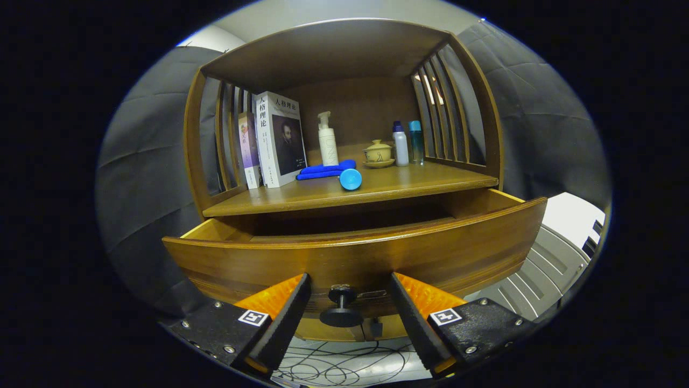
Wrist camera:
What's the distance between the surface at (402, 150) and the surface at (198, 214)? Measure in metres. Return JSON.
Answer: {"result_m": 0.491}
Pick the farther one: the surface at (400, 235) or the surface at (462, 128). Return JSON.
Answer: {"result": "surface at (462, 128)"}
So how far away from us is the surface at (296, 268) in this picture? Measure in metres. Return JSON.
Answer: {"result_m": 0.132}
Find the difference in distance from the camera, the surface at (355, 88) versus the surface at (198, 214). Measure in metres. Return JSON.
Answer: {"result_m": 0.233}
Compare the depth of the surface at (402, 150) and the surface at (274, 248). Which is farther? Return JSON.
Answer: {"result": "surface at (402, 150)"}
